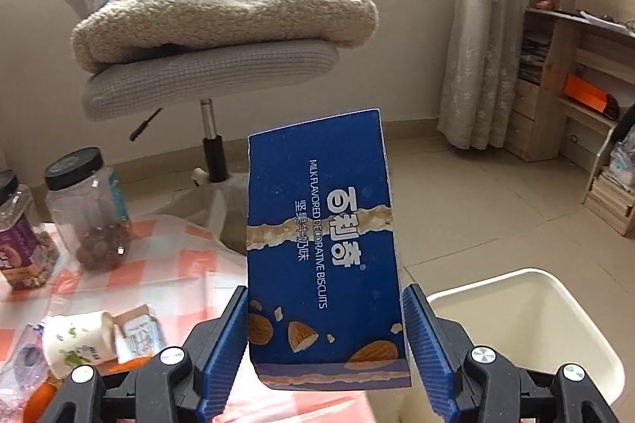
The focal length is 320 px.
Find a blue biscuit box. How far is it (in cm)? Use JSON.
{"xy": [321, 244], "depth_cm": 10.8}
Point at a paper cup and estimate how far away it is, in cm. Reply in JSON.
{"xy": [72, 341], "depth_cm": 23.0}
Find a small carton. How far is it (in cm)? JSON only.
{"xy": [140, 330], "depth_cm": 27.5}
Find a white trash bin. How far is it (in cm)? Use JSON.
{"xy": [591, 338], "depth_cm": 27.5}
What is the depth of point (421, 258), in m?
0.79
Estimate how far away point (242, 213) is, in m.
0.83
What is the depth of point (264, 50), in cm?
45.1
